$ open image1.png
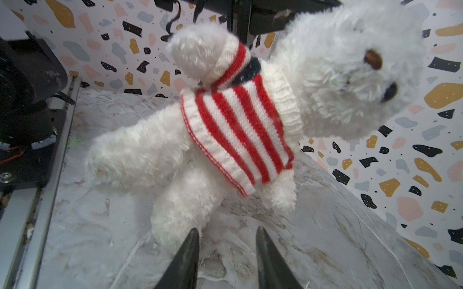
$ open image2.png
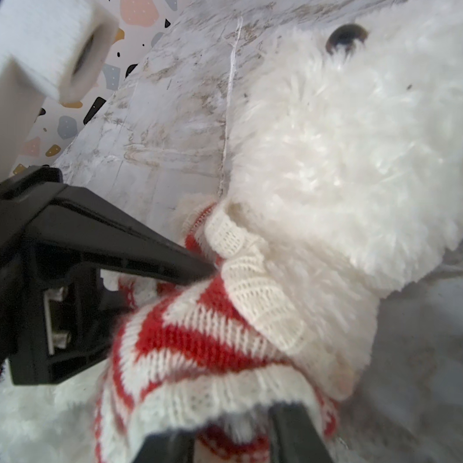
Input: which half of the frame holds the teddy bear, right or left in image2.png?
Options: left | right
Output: right
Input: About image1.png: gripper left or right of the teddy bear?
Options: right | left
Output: left
